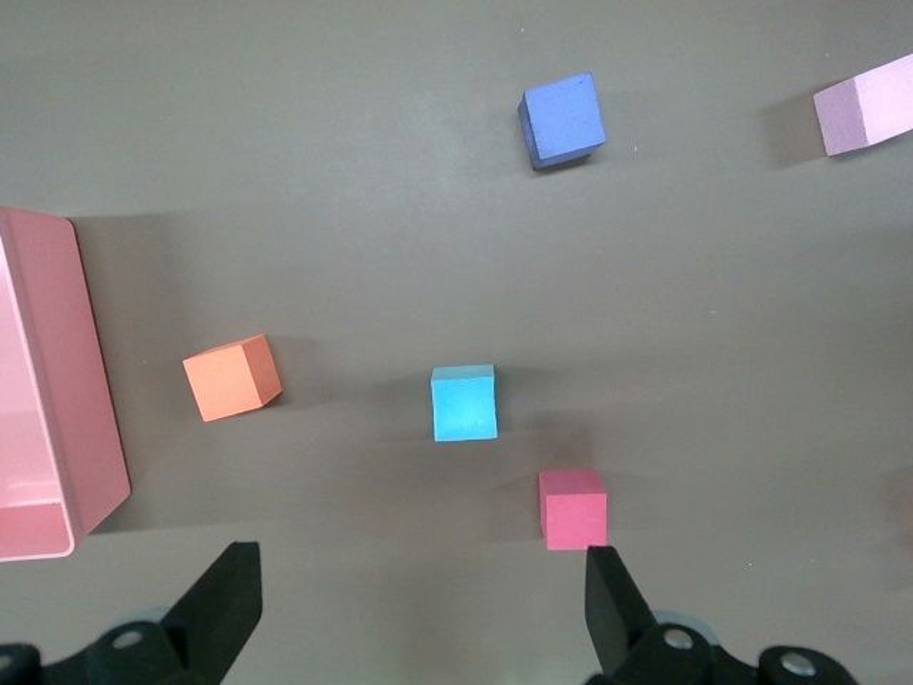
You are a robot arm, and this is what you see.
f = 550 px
how far in front of the tool tip is the block at <559, 113>, along the approach -> 322 mm
My fingers vs the block at <559, 113>: how far apart, left to right? -> 93 mm right
Determine if the end effector, advanced 500 mm along its pointing direction, would still be short of the pink cube at <572, 495>. -> no
need to line the fingers up with the pink cube at <572, 495>, which way, left or right? -> right
